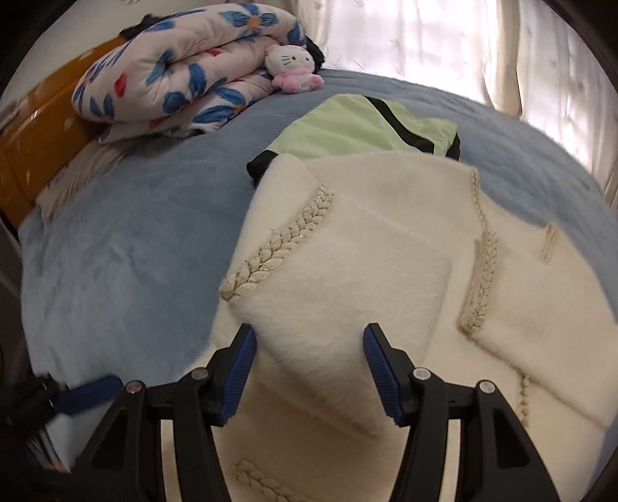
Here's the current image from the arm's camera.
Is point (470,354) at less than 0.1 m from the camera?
no

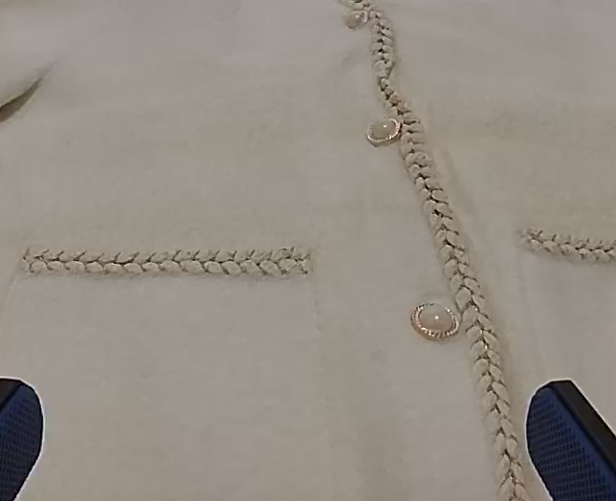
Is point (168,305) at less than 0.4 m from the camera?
yes

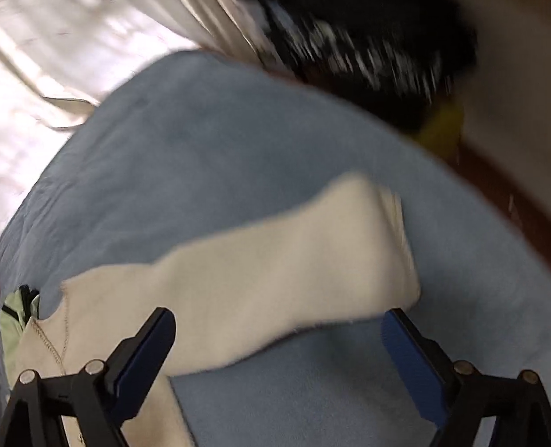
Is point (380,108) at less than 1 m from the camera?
yes

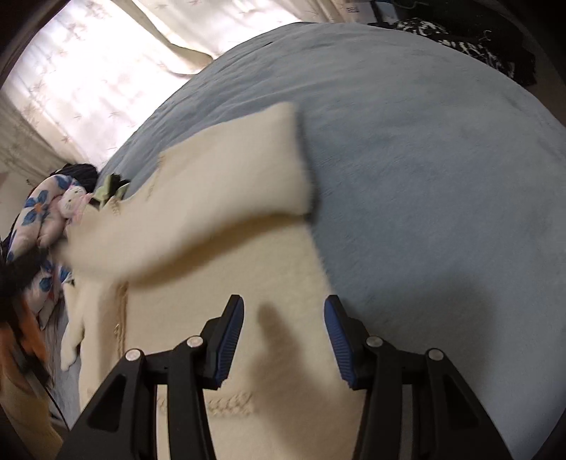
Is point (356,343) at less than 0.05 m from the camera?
no

